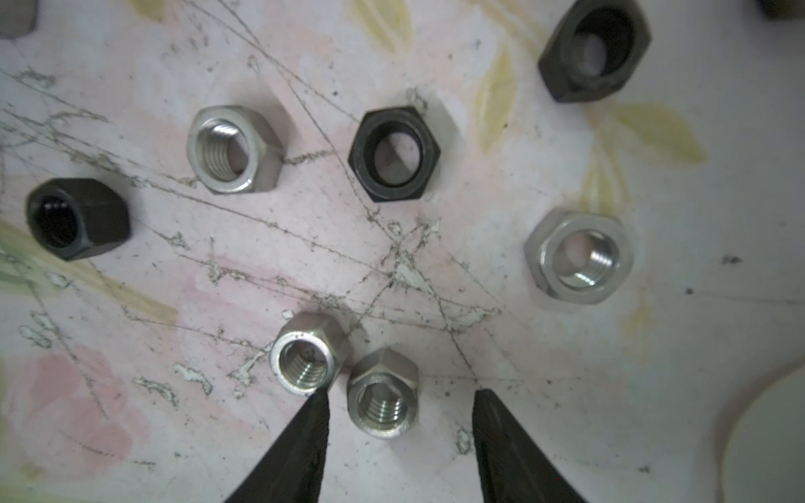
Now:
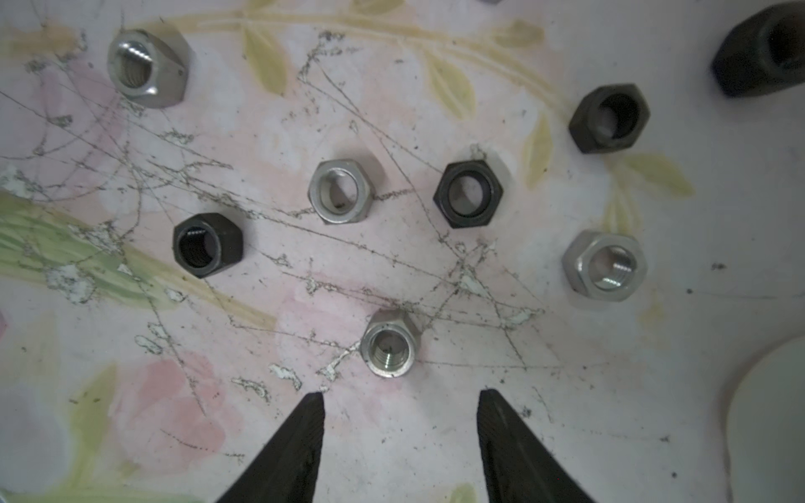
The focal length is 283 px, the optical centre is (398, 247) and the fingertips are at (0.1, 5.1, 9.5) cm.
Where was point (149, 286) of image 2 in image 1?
[27, 268]
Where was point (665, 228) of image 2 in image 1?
[664, 206]
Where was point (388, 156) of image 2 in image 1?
[300, 106]
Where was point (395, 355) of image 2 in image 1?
[314, 368]
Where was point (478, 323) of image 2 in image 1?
[418, 324]
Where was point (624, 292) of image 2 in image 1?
[599, 292]
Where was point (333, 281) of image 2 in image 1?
[240, 267]
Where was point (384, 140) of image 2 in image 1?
[294, 83]
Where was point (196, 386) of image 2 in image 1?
[94, 385]
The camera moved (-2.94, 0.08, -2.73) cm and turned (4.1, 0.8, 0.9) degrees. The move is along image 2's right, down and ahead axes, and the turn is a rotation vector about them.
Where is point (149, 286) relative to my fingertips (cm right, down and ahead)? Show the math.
In image 1: (27, 268)
Lens distortion: small
With the camera's turn undone = (27, 268) rotated by (-4.1, -0.8, -0.9) degrees = (13, 295)
Disparity in x = 13 - 149 = -136 px
Pixels from centre = 13 - 398 = -385 px
Depth = (focal length * move right - pixels from centre * move ahead) / disparity = (283 * (-2.94) - (-385) * (-2.73)) / (-136) = (-832.02 - 1051.05) / (-136) = -1883.07 / (-136) = 13.8 cm
Right of the camera = (x - centre x) * depth / focal length = (149 - 398) * 13.8 / 283 = -12.1 cm
Down from the camera = (y - centre y) * depth / focal length = (286 - 247) * 13.8 / 283 = 1.9 cm
Offset = (right, down, depth) - fingertips = (-12.1, 1.9, 13.8) - (0.1, 5.1, 9.5) = (-12.2, -3.2, 4.3) cm
Is that point where the fingertips would close? no
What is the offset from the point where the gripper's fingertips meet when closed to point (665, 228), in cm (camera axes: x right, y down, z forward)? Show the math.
In image 1: (664, 206)
Lens distortion: small
With the camera's turn undone = (664, 206) rotated by (-4.1, -0.8, -0.9) degrees = (654, 223)
Disparity in x = 654 - 665 = -11 px
Pixels from centre = 654 - 398 = 256 px
Depth = (focal length * move right - pixels from centre * move ahead) / disparity = (283 * (-2.94) - 256 * (-2.73)) / (-11) = (-832.02 - (-698.88)) / (-11) = -133.14 / (-11) = 12.1 cm
Right of the camera = (x - centre x) * depth / focal length = (665 - 398) * 12.1 / 283 = 11.4 cm
Down from the camera = (y - centre y) * depth / focal length = (228 - 247) * 12.1 / 283 = -0.8 cm
Offset = (right, down, depth) - fingertips = (11.4, -0.8, 12.1) - (0.1, 5.1, 9.5) = (11.3, -5.9, 2.6) cm
Is that point where the fingertips would close? no
